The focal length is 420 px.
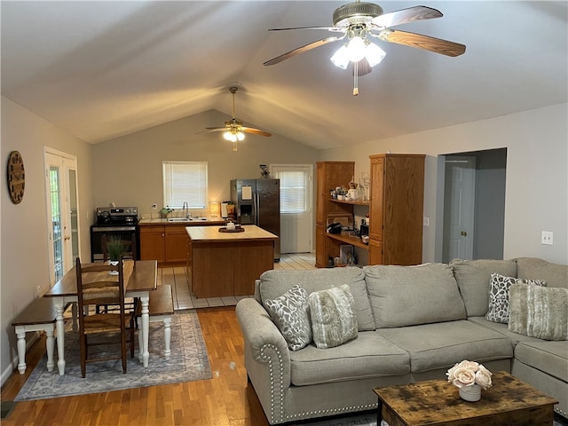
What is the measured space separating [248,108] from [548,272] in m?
5.55

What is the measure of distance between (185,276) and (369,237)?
3.26 metres

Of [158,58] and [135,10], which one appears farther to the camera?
[158,58]

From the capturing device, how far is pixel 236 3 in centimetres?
302

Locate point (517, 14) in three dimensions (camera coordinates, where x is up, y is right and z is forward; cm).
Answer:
(126, 149, 265)

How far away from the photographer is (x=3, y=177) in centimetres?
339

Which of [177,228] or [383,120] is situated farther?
[177,228]

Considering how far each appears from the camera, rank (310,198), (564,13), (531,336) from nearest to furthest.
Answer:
1. (564,13)
2. (531,336)
3. (310,198)

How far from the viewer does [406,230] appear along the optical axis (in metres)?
5.38

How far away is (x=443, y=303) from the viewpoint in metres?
3.48

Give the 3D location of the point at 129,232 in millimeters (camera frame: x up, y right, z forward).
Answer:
(-357, -2768, 7434)

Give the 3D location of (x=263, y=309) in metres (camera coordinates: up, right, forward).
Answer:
(-0.72, -0.16, 3.12)

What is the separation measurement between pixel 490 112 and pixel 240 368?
346 cm

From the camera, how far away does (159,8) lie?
2.68 metres

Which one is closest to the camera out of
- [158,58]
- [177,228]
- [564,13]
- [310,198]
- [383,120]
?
[564,13]

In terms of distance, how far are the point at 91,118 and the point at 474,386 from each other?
518 cm

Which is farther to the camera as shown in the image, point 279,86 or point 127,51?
point 279,86

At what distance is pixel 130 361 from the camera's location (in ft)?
12.3

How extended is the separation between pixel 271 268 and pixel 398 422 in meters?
3.80

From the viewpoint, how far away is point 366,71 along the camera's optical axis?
271 cm

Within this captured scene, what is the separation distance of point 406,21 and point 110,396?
3.22m

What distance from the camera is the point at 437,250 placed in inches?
208

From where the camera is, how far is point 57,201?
513 centimetres
